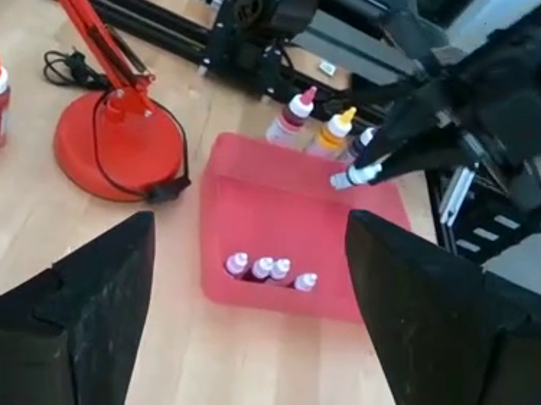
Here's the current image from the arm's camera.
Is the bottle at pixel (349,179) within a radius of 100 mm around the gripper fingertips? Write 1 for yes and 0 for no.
0
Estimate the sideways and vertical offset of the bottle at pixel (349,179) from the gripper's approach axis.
right by 102 mm, down by 99 mm
